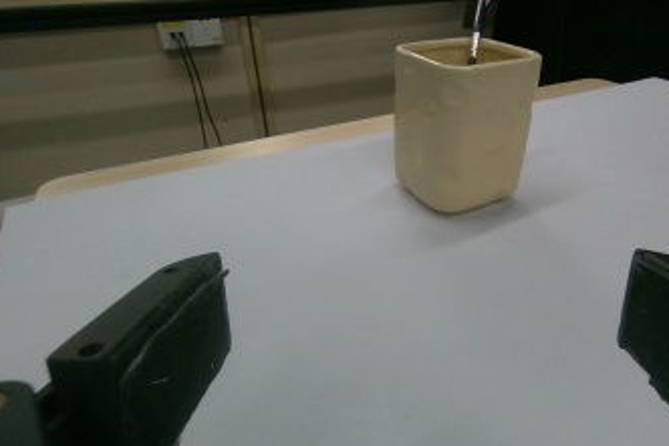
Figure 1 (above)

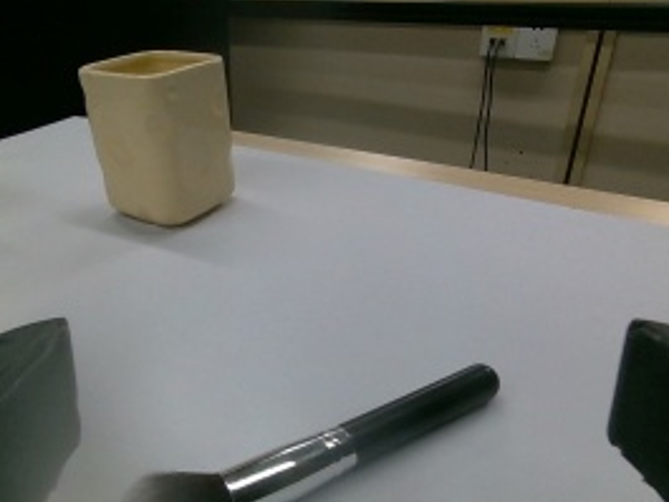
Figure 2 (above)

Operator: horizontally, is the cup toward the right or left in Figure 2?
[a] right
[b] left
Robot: b
